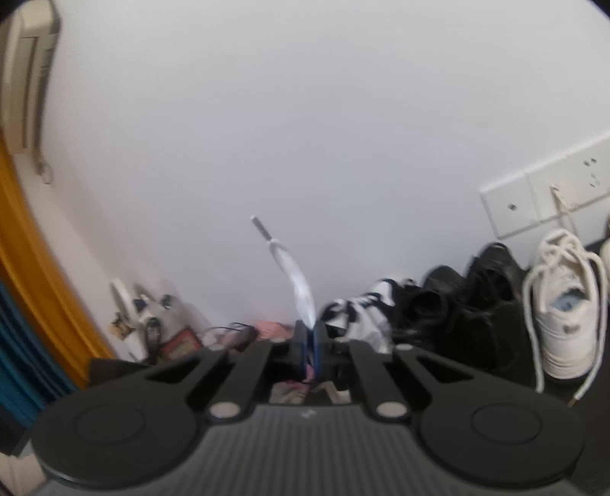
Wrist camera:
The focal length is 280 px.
**Depth to the surface at 325,114, please.
A. 41 cm
B. 59 cm
C. 85 cm**
A

**i need the depth for the surface at 244,52
A. 38 cm
B. 60 cm
C. 94 cm**
A

**How far from the surface at 379,45 is the surface at 325,114?
A. 14 cm
B. 10 cm**
A

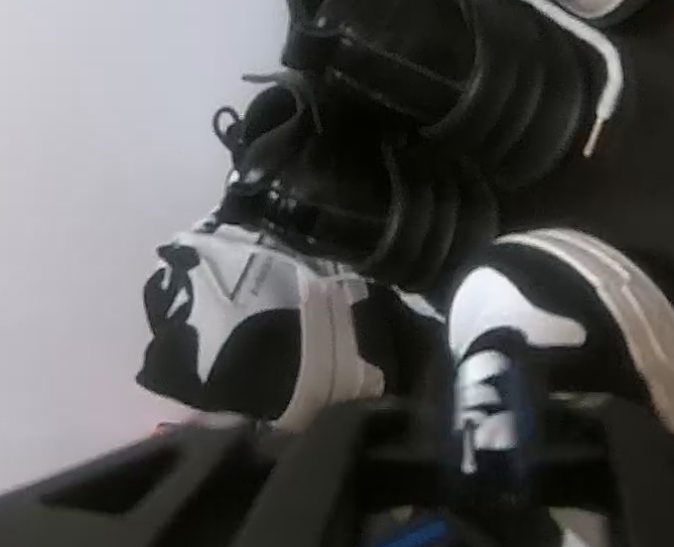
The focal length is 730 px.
**Depth to the surface at 7,314, please.
A. 65 cm
B. 130 cm**
A

**i need the depth for the surface at 363,261
A. 39 cm
B. 79 cm**
A

**How far from the surface at 611,144 is the surface at 7,314?
A. 14 cm
B. 7 cm
C. 56 cm
D. 28 cm**
C

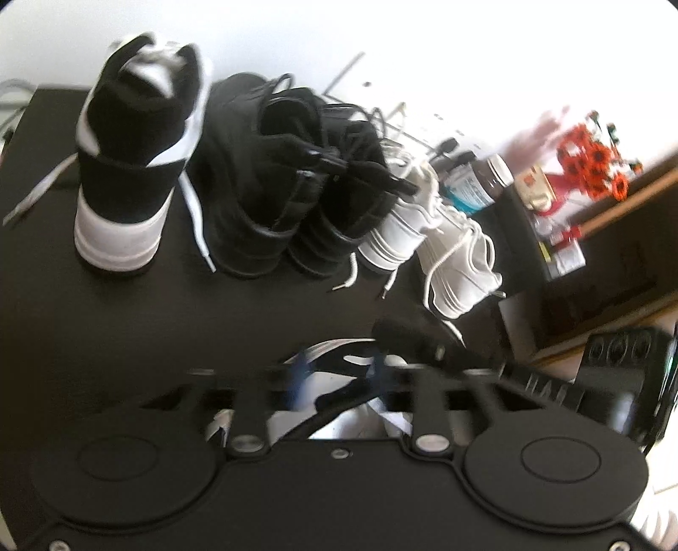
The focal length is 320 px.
**Depth to the surface at 129,113, please.
A. 25 cm
B. 5 cm
C. 11 cm
D. 55 cm**
C

**i need the depth for the surface at 321,238
A. 50 cm
B. 33 cm**
B

**How far from the surface at 177,369 is the surface at 321,238?
A. 19 cm
B. 9 cm
C. 39 cm
D. 79 cm**
A

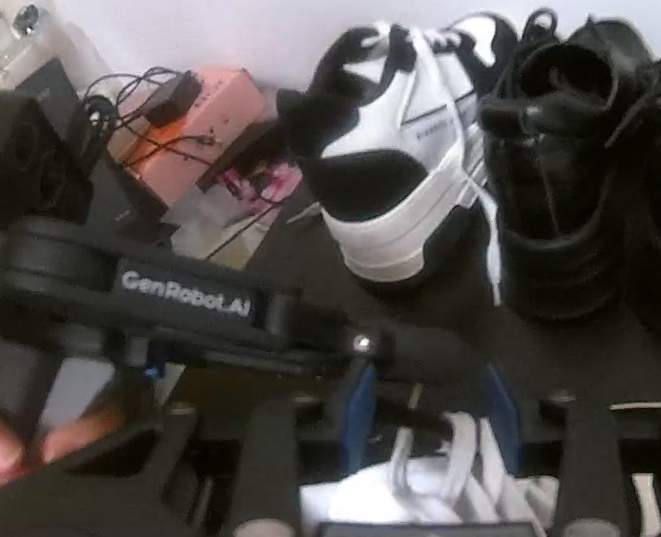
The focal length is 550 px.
**Depth to the surface at 159,92, please.
A. 62 cm
B. 121 cm**
A

**i need the depth for the surface at 430,83
A. 33 cm
B. 7 cm
C. 16 cm**
A

**How far from the surface at 322,153 is the surface at 256,147?
A. 16 cm
B. 32 cm**
B

